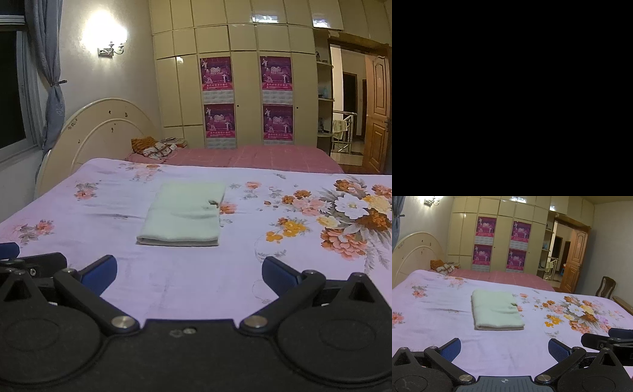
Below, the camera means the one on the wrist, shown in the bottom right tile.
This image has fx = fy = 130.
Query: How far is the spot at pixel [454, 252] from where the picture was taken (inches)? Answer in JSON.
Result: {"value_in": 104.3}
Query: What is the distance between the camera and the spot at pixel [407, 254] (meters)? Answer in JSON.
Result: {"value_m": 1.104}
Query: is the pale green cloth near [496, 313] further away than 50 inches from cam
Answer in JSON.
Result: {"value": false}
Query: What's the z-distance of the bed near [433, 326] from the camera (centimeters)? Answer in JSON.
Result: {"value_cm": 45.8}
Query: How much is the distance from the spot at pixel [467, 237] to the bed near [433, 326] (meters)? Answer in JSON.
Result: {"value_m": 2.601}
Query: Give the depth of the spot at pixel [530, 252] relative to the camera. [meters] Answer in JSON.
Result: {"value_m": 2.982}
